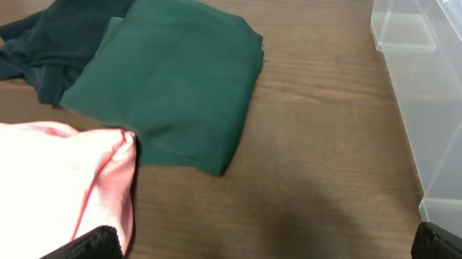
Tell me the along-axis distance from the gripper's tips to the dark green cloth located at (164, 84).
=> 159 millimeters
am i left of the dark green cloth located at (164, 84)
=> No
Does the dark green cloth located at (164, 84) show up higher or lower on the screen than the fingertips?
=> Higher
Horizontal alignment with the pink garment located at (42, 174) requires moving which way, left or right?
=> Left
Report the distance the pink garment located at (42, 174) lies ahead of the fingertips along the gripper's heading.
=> 97 millimeters
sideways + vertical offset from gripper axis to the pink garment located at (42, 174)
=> Left 142 millimeters and down 41 millimeters
